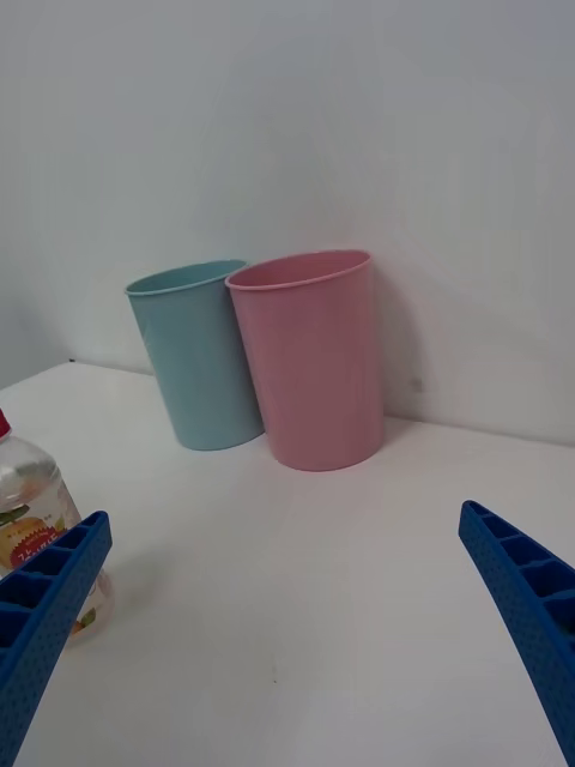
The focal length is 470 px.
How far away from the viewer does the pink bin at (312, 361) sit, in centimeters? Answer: 48.7 centimeters.
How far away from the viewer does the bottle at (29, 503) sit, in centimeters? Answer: 33.8 centimeters.
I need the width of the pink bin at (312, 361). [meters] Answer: 0.146 meters.
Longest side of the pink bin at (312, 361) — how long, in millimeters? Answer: 267 millimeters.
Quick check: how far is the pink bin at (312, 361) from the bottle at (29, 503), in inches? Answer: 11.1 inches.
